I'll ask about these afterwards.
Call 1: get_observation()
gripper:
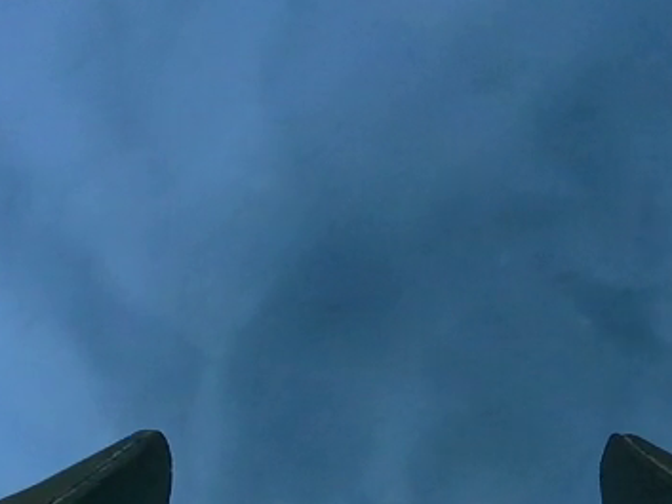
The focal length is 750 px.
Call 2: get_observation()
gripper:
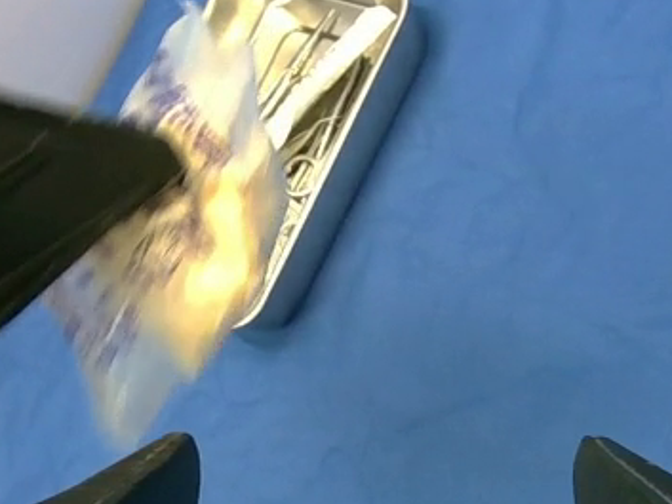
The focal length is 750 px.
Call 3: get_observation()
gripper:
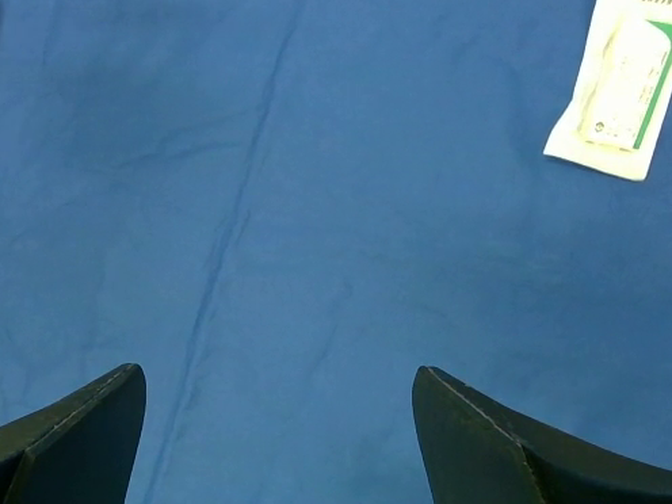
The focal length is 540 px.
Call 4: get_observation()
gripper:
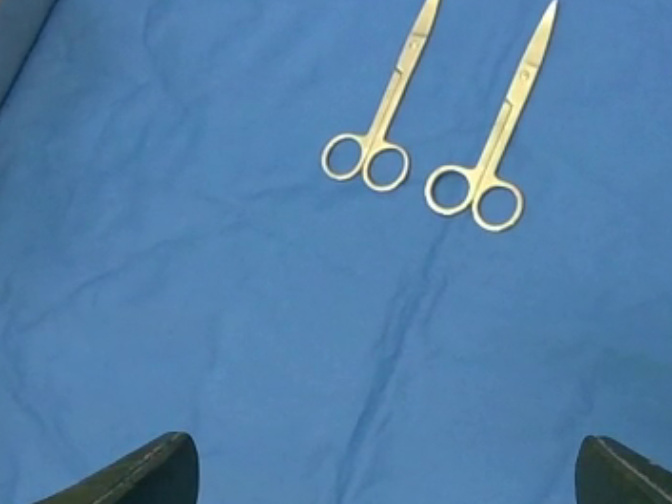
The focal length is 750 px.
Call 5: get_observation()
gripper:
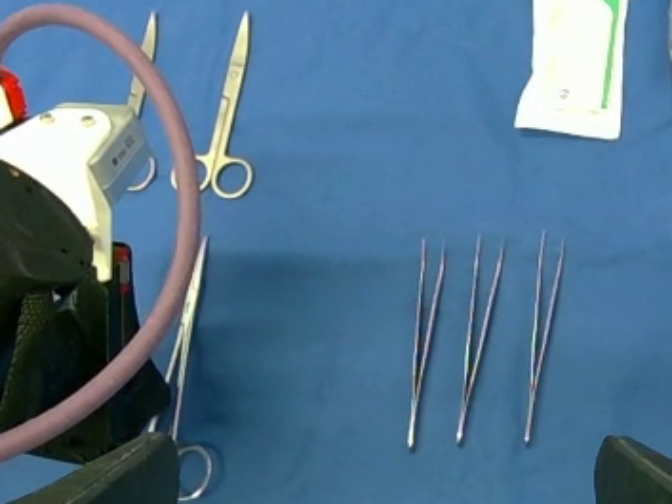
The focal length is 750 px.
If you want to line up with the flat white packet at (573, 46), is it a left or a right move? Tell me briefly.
Going by the photo, right.
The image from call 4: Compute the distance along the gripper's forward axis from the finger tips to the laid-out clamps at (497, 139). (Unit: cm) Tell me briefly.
Roughly 26.1 cm.
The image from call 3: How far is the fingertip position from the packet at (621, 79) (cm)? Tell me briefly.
Around 32.3 cm to the packet at (621, 79).
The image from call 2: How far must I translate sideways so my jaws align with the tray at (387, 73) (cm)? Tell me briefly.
0.4 cm right, roughly.
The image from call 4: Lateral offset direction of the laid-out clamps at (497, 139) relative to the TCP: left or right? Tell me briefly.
Right, as far as I can tell.
